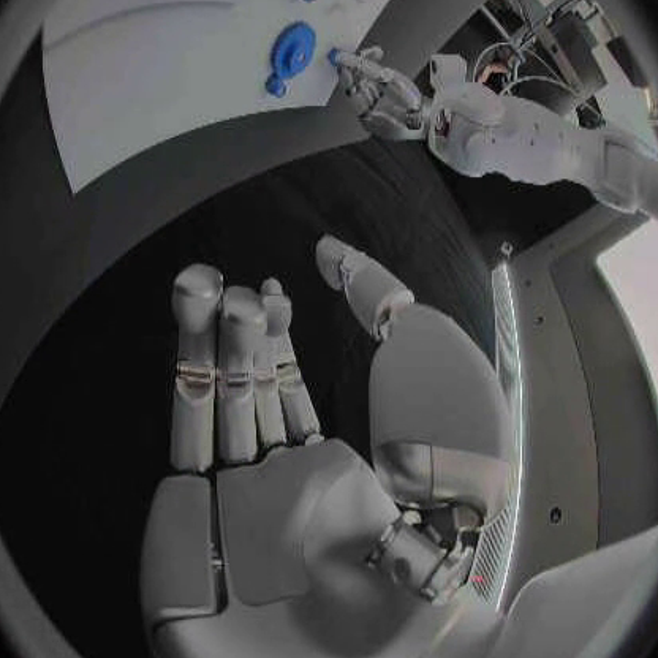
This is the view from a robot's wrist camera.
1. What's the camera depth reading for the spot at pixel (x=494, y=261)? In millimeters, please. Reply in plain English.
The spot at pixel (x=494, y=261) sits about 2652 millimeters away.
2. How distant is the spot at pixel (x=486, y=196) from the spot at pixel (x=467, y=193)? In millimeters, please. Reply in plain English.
Just about 299 millimeters.
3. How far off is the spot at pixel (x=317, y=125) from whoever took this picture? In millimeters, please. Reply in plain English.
The camera is 353 millimeters from the spot at pixel (x=317, y=125).
